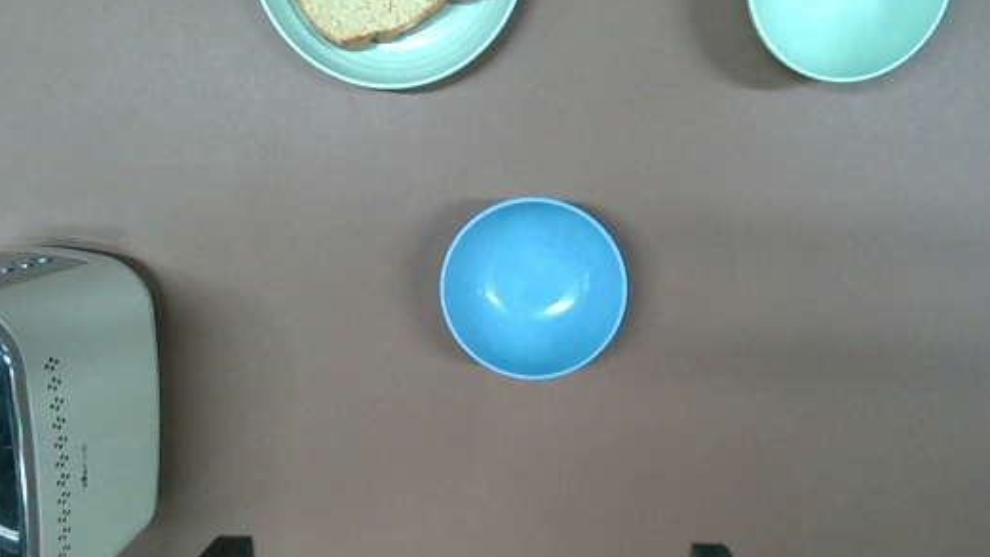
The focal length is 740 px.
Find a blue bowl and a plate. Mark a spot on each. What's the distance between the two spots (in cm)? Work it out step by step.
Blue bowl: at (533, 268), depth ≈ 58.3 cm
Plate: at (464, 29), depth ≈ 54.2 cm
Offset across the image ≈ 18.2 cm
Depth offset = 58.3 - 54.2 = 4.1 cm
Distance = sqrt(offset across the image^2 + depth offset^2) = sqrt(18.2^2 + 4.1^2) = 18.7 cm
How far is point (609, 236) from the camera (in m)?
0.534
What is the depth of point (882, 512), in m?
0.619
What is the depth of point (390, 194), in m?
0.579
